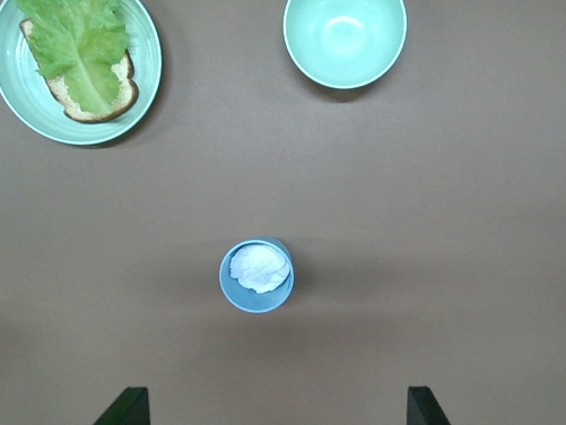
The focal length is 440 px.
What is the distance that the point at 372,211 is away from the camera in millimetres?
556

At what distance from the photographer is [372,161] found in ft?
1.802

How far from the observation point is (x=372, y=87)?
1.775 feet

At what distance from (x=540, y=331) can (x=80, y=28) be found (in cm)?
68.3

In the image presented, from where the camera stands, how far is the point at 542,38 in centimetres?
52.4

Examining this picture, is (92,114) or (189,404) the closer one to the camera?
(92,114)

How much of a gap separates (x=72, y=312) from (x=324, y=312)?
13.17 inches

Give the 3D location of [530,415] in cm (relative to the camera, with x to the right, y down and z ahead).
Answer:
(34.1, 27.9, 56.9)

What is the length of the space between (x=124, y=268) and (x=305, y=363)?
0.270 meters

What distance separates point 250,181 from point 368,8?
0.250 metres

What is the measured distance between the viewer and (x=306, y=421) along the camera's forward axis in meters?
0.587

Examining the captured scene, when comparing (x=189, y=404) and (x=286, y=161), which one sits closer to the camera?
(x=286, y=161)

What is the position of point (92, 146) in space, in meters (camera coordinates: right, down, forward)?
(-0.240, -0.083, 0.568)

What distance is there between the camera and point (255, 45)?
0.544m

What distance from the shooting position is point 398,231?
0.556 m

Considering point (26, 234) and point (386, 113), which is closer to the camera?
point (386, 113)

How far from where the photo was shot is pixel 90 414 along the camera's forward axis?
0.602 meters

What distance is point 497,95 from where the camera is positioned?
1.749 ft

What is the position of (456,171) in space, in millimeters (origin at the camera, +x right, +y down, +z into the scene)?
(221, -52, 545)

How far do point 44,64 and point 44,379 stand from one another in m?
0.408

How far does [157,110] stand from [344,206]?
262mm
